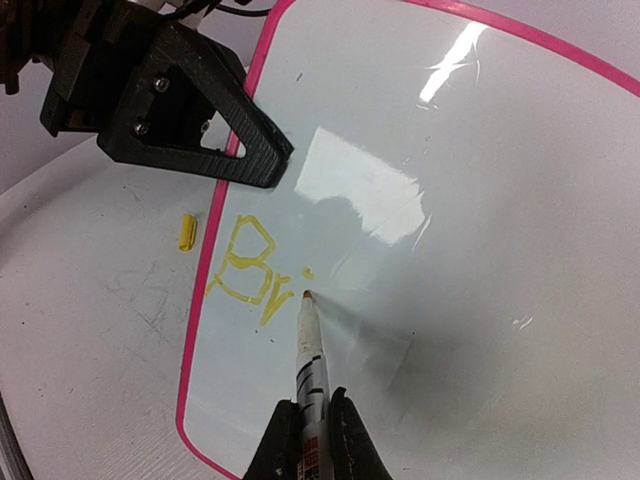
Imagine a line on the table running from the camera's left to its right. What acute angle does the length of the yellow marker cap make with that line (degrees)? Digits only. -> 85
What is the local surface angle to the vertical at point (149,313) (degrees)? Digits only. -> 90
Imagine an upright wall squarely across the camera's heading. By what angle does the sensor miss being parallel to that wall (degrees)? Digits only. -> 51
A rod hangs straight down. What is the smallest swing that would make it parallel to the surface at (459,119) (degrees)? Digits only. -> 35
